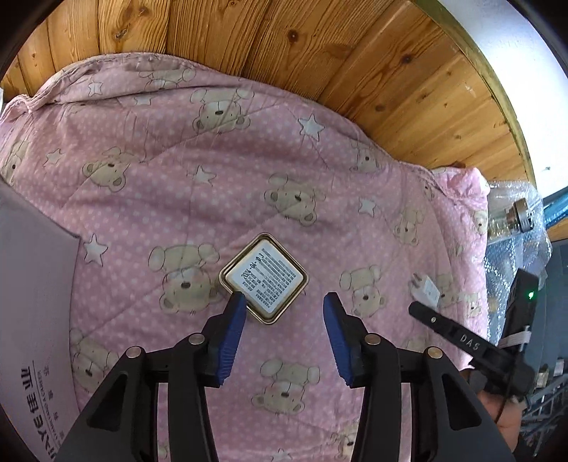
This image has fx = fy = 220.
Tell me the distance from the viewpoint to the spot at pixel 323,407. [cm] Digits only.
16.8
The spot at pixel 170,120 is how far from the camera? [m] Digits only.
0.159
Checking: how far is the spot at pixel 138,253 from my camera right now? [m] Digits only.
0.147
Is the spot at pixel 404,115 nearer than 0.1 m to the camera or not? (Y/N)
N
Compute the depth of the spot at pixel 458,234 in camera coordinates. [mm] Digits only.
312
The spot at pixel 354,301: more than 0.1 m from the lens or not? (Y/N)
Y
